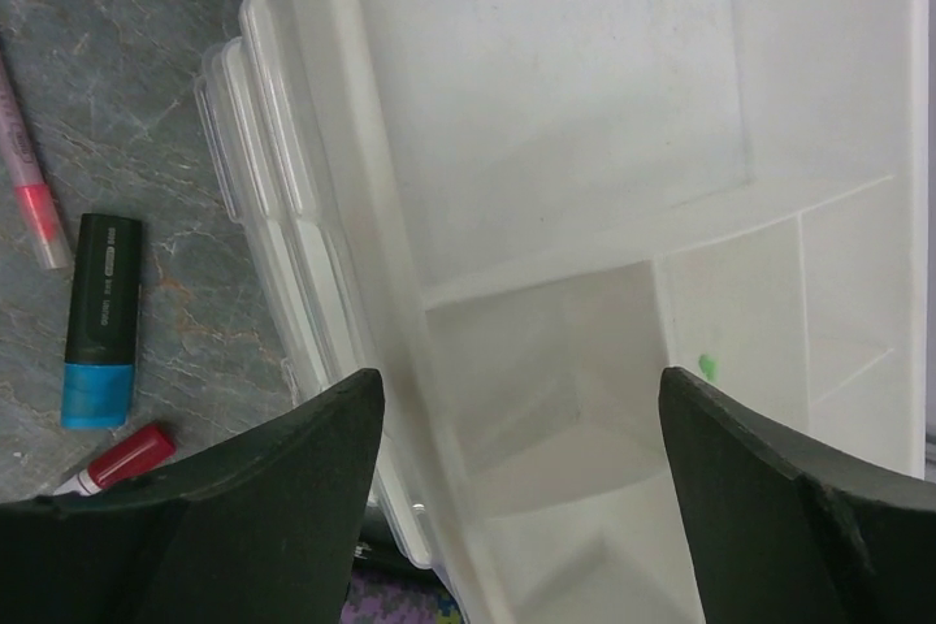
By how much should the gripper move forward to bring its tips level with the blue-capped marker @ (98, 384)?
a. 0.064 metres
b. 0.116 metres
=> a. 0.064 metres
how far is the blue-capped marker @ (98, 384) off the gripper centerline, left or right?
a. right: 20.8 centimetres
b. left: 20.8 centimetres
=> b. left: 20.8 centimetres
